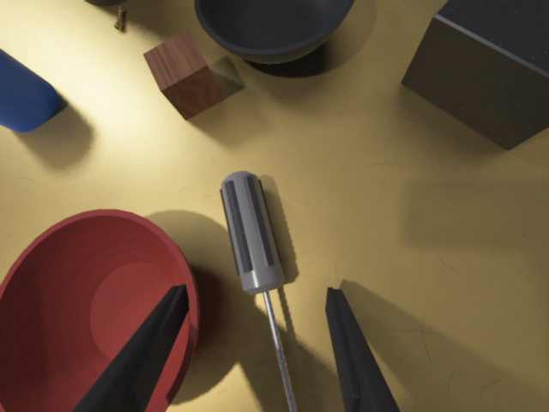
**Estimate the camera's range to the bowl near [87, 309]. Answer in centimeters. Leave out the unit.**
13.1

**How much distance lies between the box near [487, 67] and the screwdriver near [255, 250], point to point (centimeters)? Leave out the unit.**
12.1

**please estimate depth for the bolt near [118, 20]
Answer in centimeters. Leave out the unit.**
17.8

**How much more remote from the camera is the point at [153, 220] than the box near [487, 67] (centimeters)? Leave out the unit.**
4.0

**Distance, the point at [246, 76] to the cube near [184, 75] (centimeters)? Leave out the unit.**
4.2

